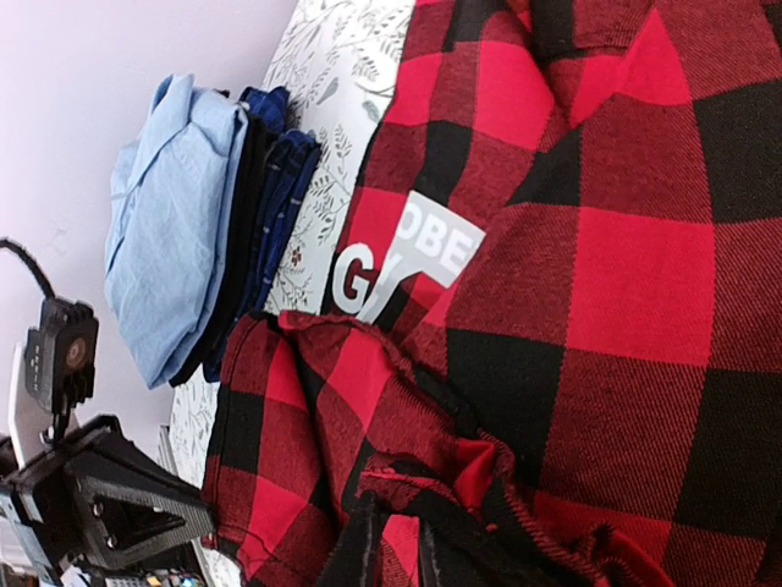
Relative to the gripper's fingertips, what are the x, y and z of the flannel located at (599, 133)? Camera axes x right, y down, z forward; units centimetres.
(5.8, -9.7, 1.0)
